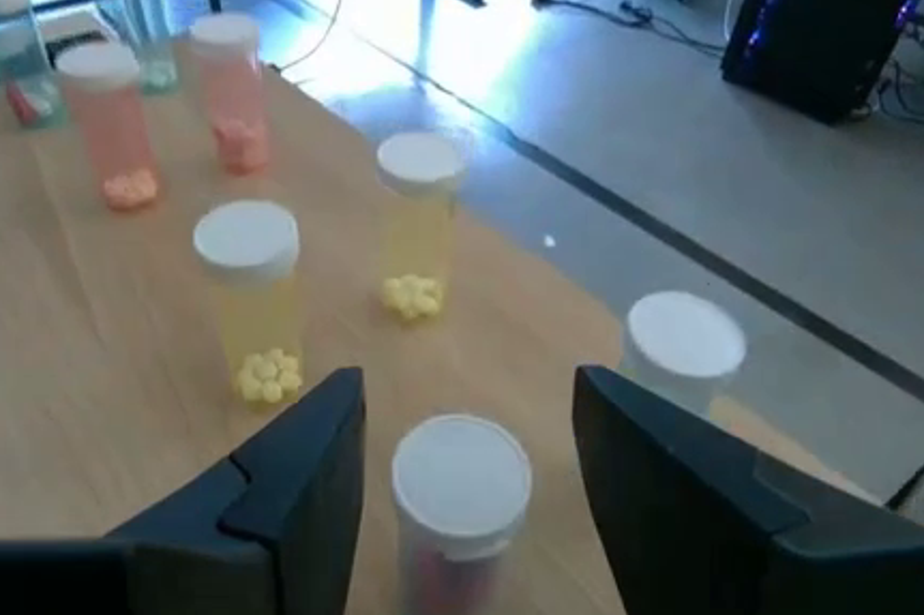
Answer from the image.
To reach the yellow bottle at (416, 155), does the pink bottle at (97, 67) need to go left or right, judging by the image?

Right

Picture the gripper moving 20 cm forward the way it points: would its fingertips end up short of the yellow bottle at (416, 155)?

No

